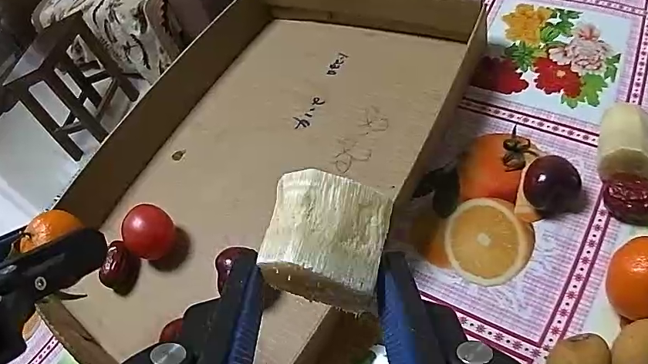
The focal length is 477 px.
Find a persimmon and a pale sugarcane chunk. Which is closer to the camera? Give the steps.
Persimmon: pixel (498, 156), depth: about 24.9 cm
Pale sugarcane chunk: pixel (324, 230), depth: about 11.4 cm
Compare the depths: 11.4 < 24.9
Closer to the camera: pale sugarcane chunk
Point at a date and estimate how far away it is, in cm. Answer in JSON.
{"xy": [633, 197], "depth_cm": 18.6}
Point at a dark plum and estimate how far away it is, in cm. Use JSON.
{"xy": [551, 183], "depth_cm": 20.5}
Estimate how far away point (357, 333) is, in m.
0.213
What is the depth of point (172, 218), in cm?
29.6
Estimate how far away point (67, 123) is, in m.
1.797
